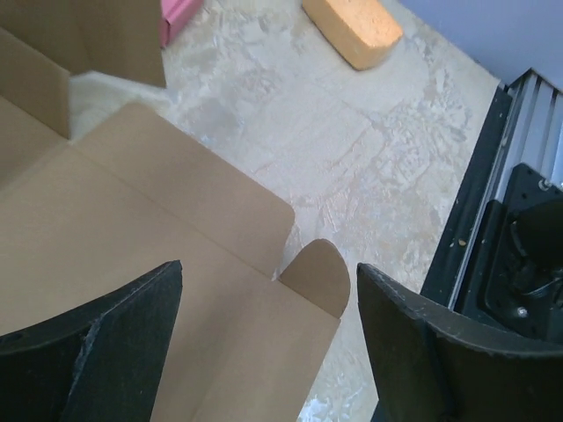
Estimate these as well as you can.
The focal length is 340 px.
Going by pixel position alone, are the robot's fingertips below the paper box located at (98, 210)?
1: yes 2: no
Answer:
1
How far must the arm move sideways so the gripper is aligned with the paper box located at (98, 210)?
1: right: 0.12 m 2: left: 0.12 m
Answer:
2
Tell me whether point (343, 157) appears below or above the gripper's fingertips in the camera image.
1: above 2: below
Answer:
1
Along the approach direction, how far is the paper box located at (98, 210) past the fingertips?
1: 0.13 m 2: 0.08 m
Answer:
2
